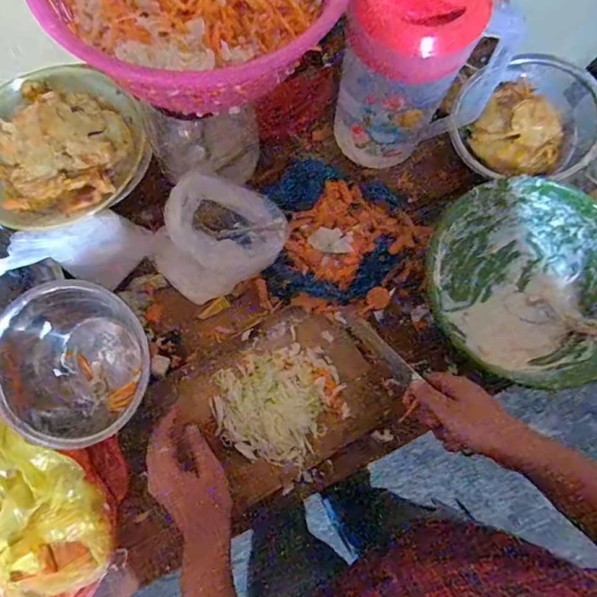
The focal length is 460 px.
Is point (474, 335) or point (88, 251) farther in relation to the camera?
point (474, 335)

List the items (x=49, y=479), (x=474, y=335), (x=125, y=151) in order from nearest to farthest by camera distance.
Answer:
(x=49, y=479), (x=125, y=151), (x=474, y=335)

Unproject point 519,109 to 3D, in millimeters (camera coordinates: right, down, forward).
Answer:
(274, -234, 595)

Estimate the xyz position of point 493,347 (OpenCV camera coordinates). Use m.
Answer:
(0.238, 0.061, 0.577)

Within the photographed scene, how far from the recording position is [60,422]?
519 millimetres

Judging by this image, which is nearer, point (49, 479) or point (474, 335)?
point (49, 479)

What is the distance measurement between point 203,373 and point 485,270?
389 mm

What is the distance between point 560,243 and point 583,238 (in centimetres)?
2.6

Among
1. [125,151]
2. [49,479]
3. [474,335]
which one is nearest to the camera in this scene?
[49,479]

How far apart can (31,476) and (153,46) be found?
44.5 centimetres

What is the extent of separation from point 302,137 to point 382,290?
0.216 meters

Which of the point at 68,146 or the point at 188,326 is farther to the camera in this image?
the point at 188,326

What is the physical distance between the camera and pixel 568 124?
61.0 centimetres

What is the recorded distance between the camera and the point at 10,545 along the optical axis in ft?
1.558

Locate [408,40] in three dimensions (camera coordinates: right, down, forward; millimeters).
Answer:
(104, -246, 452)

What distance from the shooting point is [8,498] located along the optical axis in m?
0.471

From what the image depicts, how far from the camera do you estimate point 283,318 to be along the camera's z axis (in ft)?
1.892

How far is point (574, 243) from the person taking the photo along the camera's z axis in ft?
1.960

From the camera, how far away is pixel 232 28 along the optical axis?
0.368 metres

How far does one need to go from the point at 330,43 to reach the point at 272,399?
406 millimetres

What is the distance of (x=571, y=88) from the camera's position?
23.53 inches

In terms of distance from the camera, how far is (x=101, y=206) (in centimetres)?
51.6

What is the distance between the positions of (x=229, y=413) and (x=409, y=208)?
0.347 m
